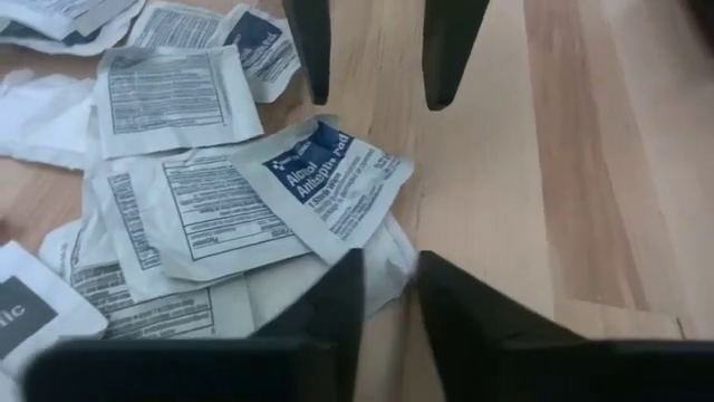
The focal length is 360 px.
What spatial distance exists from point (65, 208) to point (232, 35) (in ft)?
0.302

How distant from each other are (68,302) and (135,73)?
0.084m

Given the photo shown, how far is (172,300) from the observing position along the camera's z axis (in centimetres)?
9.5

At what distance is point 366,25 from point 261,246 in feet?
0.398

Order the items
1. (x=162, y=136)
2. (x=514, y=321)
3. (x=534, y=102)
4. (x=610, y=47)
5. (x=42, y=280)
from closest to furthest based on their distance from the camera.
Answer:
(x=514, y=321)
(x=42, y=280)
(x=162, y=136)
(x=534, y=102)
(x=610, y=47)

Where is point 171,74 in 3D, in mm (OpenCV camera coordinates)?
(-70, -48, 135)

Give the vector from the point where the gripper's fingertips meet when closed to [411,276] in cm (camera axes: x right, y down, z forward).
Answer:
(0.6, 0.5, 0.3)

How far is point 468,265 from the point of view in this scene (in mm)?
115

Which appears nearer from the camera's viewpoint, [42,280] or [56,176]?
[42,280]

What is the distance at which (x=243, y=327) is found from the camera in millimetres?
99

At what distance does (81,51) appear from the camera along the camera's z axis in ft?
0.469

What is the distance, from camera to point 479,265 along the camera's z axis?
0.379 ft

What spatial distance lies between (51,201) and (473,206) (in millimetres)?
139

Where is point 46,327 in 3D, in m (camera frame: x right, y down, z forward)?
(-0.076, 0.031, 0.088)

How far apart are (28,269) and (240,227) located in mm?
55

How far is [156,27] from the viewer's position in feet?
0.504

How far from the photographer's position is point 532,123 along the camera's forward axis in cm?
14.7

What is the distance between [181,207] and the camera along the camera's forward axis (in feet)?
0.348

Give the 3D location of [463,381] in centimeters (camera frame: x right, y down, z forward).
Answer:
(2.1, 3.6, 7.3)

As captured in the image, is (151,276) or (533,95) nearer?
(151,276)

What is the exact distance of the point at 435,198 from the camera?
0.416 ft

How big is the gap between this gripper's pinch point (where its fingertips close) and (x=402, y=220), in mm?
18

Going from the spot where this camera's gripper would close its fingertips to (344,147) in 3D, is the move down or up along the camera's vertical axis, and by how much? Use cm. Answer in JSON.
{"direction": "up", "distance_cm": 3.8}

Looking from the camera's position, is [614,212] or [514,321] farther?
[614,212]

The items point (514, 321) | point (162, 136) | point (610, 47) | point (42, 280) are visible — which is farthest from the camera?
point (610, 47)

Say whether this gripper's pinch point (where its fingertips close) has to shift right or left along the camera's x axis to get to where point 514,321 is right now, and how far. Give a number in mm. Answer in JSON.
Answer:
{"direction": "right", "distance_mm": 17}
